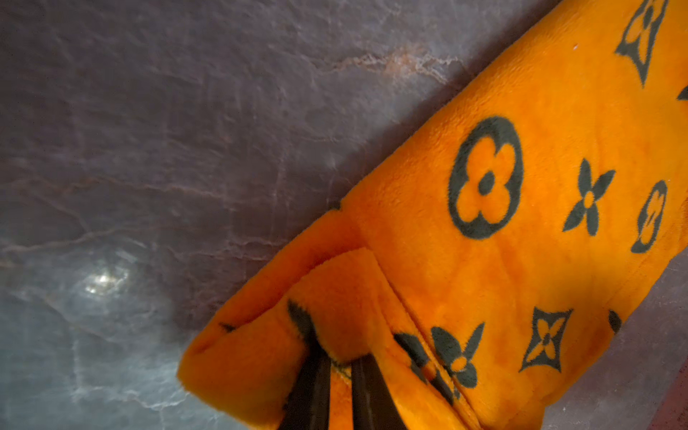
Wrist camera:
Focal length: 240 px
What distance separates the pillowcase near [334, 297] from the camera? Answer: 8.2 cm
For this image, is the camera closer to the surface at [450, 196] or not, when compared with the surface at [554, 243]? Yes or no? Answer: yes
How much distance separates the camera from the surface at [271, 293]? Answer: 8.9 cm
